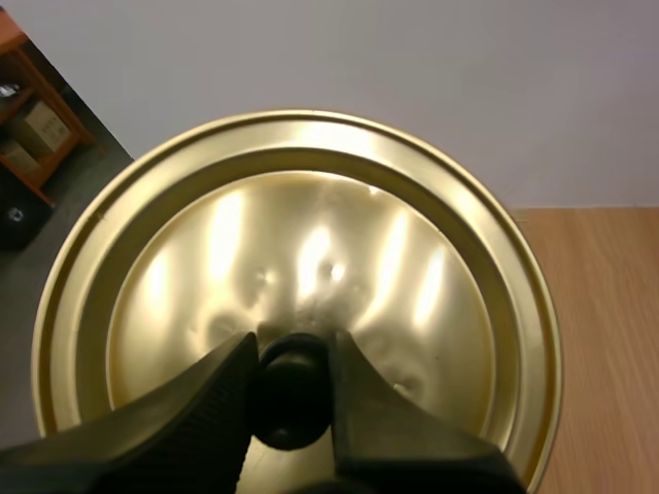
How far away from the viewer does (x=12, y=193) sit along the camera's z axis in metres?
1.557

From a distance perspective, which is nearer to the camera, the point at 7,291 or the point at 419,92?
the point at 419,92

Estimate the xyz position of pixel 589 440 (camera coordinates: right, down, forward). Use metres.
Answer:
(0.217, 0.168, 0.341)

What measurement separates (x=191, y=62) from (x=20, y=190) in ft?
5.325

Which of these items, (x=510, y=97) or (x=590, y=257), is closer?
(x=510, y=97)

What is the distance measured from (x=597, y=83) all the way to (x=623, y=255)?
20.7cm

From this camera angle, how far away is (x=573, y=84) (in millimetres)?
358

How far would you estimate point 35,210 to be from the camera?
5.364 ft

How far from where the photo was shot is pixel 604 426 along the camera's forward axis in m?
0.346

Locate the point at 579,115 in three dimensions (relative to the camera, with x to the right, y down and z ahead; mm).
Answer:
(235, -127, 386)

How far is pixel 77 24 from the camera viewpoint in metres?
0.389

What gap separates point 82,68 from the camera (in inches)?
16.77

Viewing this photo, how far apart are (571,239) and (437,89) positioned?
0.257 meters

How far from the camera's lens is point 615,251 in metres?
0.458

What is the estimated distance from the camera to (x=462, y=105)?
0.392 meters

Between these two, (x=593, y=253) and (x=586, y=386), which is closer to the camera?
(x=586, y=386)

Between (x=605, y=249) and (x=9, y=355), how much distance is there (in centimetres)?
177.8
